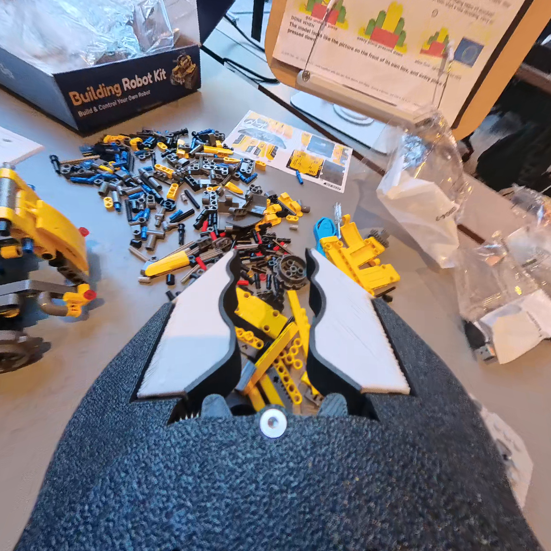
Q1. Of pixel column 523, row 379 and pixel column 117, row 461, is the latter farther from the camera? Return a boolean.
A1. false

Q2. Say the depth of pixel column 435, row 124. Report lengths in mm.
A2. Somewhere near 266 millimeters.

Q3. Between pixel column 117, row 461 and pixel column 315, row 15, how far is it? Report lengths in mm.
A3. I get 483 millimeters.

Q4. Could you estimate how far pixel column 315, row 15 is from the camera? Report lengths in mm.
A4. 315 millimeters from the camera.

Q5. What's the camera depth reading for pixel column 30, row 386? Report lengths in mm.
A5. Somewhere near 158 millimeters.

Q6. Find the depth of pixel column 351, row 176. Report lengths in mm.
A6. Maybe 362 millimeters.

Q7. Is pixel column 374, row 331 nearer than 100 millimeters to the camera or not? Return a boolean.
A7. true

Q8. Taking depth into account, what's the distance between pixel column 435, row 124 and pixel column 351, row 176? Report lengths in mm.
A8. Estimated: 117 millimeters.

